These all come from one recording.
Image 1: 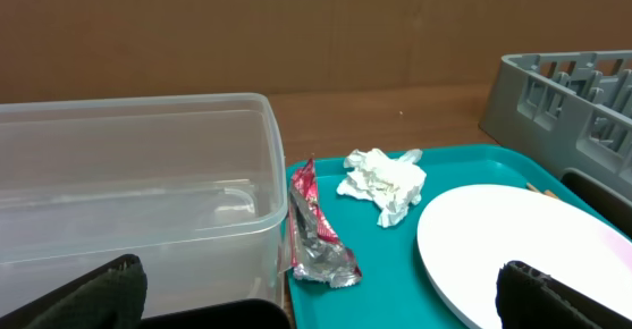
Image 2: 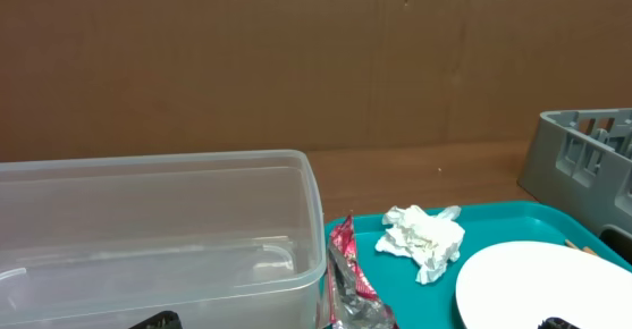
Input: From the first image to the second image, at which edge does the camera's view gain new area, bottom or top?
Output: Top.
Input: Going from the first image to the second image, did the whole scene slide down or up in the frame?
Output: Down.
